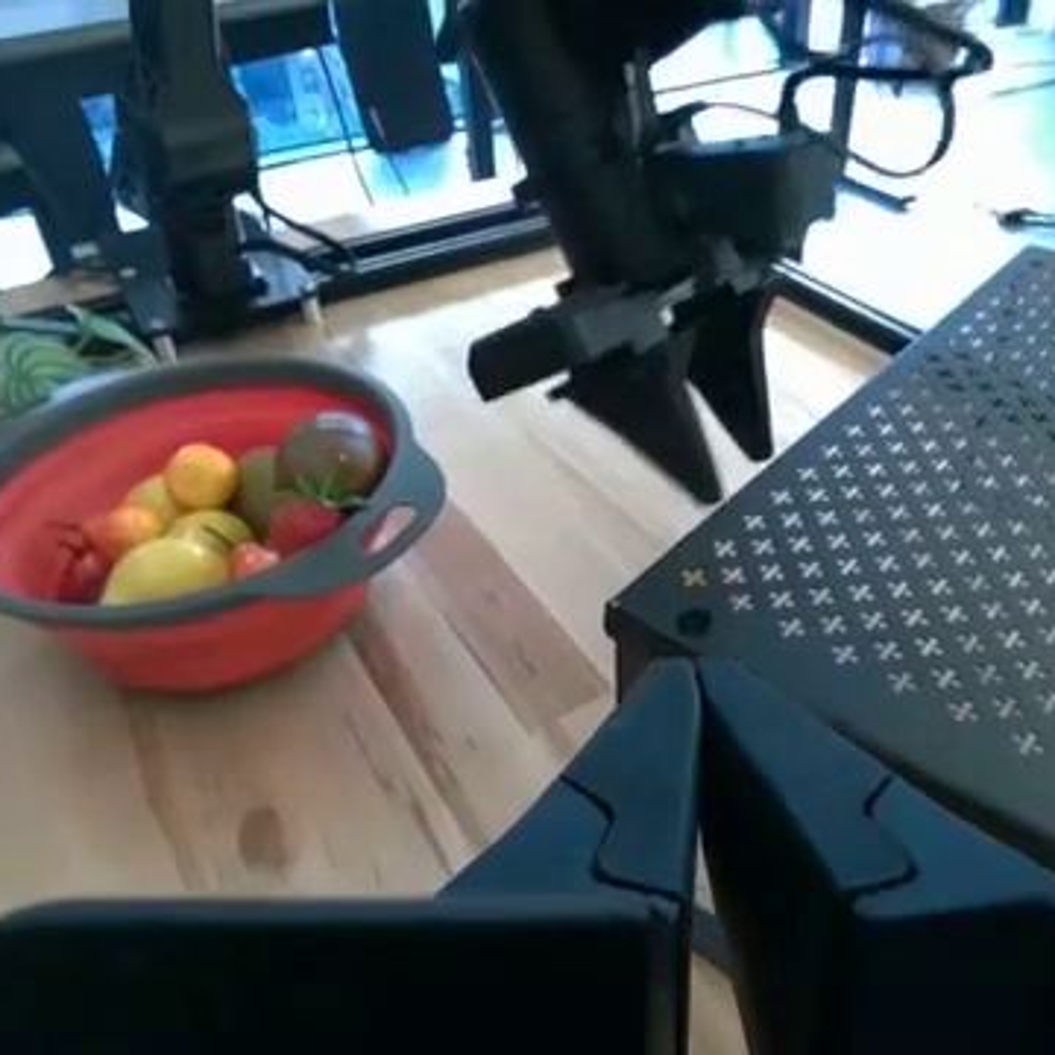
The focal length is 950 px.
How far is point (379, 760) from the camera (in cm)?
39.1
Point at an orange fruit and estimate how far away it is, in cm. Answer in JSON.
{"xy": [203, 470], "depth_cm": 44.9}
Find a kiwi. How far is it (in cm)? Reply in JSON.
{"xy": [335, 458], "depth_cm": 42.0}
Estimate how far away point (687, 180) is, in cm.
34.6
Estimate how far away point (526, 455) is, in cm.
56.6
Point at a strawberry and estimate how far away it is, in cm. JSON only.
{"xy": [309, 517], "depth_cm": 38.6}
